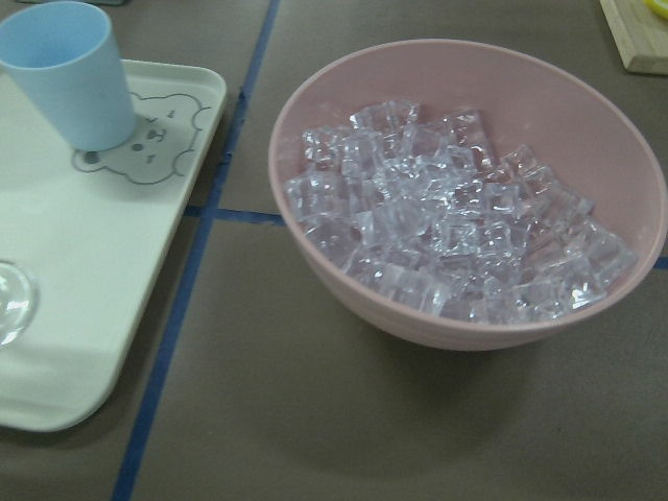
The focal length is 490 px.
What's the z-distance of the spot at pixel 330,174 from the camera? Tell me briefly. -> About 27.7 centimetres from the camera.
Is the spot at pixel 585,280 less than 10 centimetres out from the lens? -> no
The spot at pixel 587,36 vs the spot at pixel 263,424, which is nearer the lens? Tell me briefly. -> Should be the spot at pixel 263,424.
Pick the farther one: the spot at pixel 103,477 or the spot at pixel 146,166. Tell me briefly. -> The farther one is the spot at pixel 146,166.
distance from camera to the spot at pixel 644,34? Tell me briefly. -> Roughly 45.3 centimetres from the viewpoint.
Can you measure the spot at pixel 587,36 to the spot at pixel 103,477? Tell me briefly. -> Roughly 54.9 centimetres.
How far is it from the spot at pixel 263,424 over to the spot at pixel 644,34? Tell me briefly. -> ~48.3 centimetres
